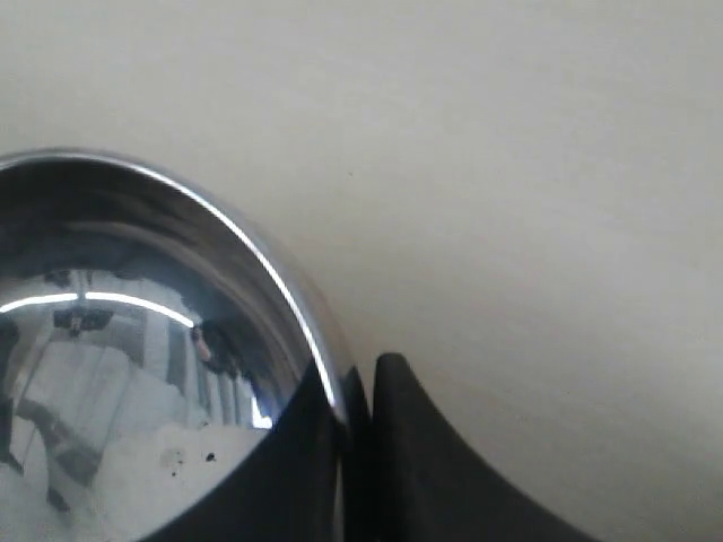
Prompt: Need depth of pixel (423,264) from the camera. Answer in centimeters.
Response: 17 centimeters

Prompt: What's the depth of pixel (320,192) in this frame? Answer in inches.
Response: 7 inches

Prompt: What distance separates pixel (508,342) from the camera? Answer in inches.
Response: 6 inches

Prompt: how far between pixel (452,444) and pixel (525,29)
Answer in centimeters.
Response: 14 centimeters

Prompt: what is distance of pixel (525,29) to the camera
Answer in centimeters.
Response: 17 centimeters

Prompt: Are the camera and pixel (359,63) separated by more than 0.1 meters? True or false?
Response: true

